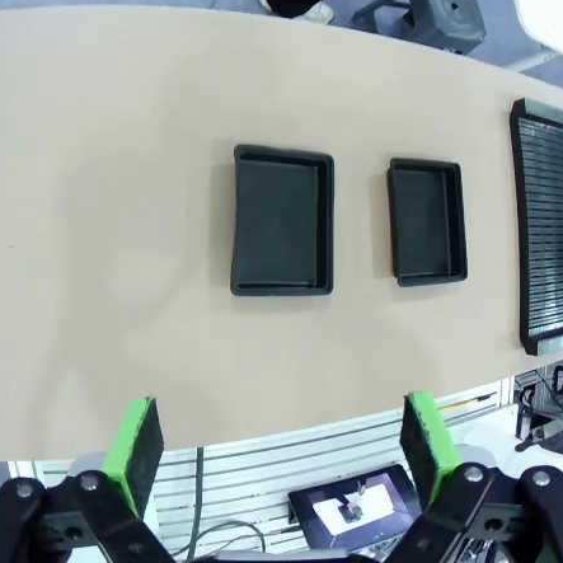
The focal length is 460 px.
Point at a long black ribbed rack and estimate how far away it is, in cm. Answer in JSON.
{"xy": [544, 184], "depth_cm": 77.6}
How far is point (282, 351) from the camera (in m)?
0.612
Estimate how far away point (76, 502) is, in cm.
9.7
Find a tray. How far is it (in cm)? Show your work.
Position in the image: (285, 187)
Edges: (281, 296), (283, 149)
Size in pixels = sqrt((283 - 281)^2 + (296 - 149)^2) = 147 px
Real size ≈ 18.8 cm
Distance from the camera = focal length * real size / size in pixels = 460 * 18.8 / 147 = 58.8 cm
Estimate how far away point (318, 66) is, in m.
0.627
